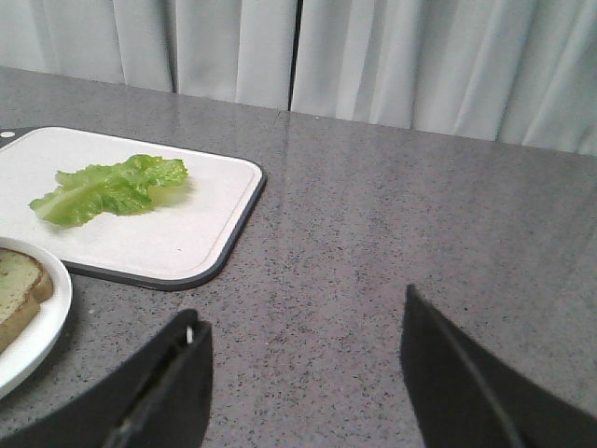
Give the 3D distance separating the lettuce at (112,187) and the surface at (300,91). (Unit: cm) Roughly is fine. 37 centimetres
Give the 3D distance separating the surface at (280,413) and the surface at (215,345). (Unit: cm) Roughly is fine. 7 centimetres
Give the 3D distance separating the surface at (317,273) and the surface at (359,364). (Unit: cm) Roughly is fine. 10 centimetres
Give the 3D distance separating the surface at (301,185) and the surface at (499,308). (Unit: cm) Roughly is fine. 25 centimetres
How far away from the viewer does the lettuce at (112,187) sit (cm)? Roughly is fine. 47 centimetres
